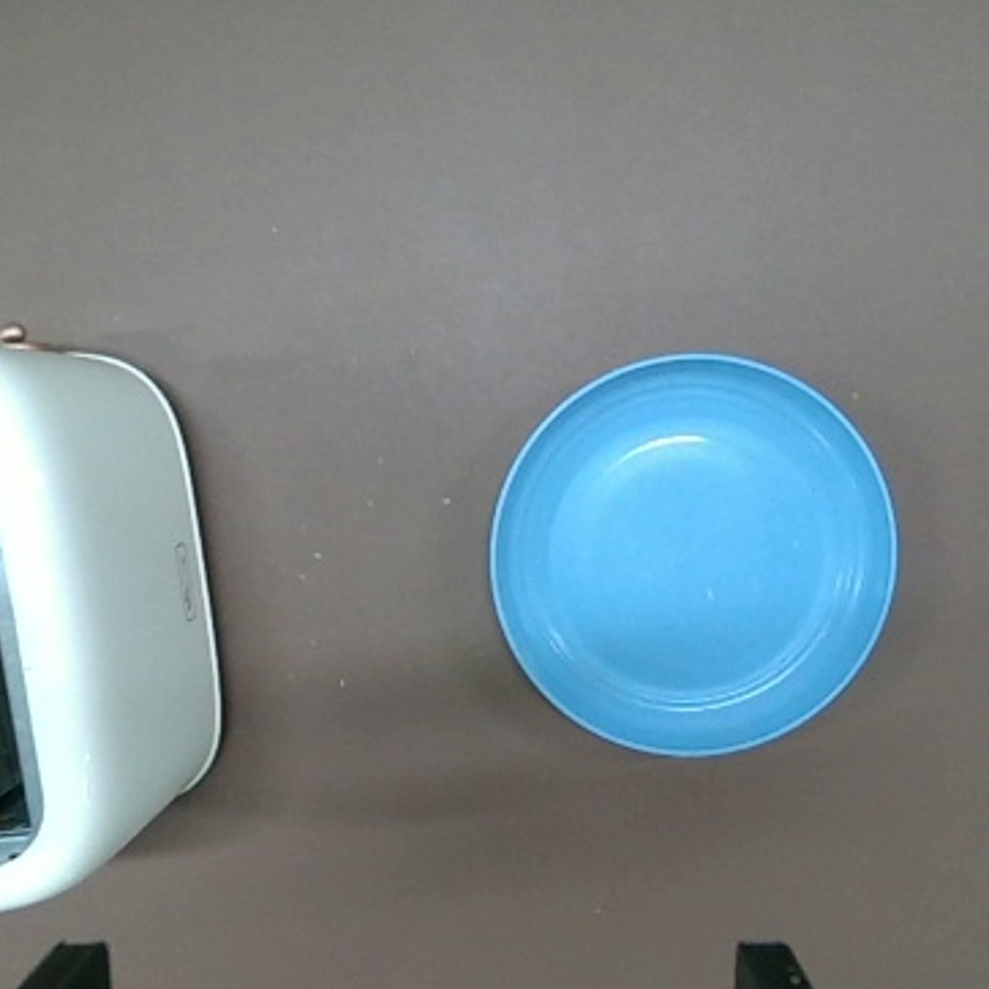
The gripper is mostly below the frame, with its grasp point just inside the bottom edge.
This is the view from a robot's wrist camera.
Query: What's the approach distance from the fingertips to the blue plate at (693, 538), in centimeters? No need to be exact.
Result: ~38 centimeters
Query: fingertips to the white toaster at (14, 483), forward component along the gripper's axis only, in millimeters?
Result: ~231 millimeters
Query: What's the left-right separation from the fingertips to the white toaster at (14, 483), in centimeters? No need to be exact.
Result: 17 centimeters left
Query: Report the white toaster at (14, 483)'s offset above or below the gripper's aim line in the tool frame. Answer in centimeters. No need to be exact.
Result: 7 centimeters up
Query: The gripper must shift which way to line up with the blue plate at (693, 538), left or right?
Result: Right
